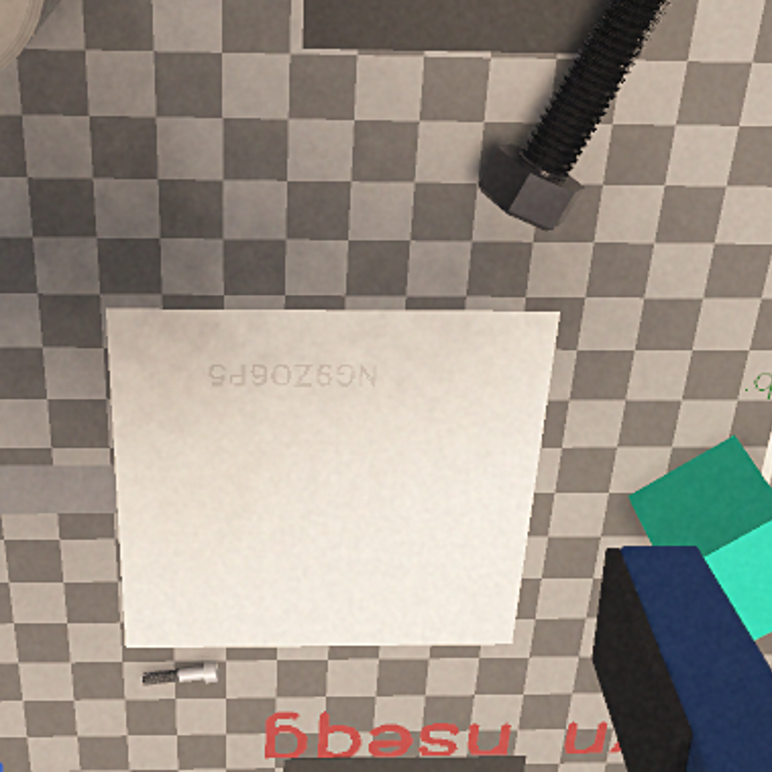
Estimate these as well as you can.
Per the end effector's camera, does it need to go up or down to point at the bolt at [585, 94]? up
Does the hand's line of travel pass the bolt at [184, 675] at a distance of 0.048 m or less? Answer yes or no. no
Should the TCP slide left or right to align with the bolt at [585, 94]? right
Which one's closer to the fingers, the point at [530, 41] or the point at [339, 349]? the point at [339, 349]
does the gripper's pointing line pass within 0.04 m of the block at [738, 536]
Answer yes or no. no
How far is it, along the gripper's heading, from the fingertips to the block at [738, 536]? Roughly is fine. 0.07 m
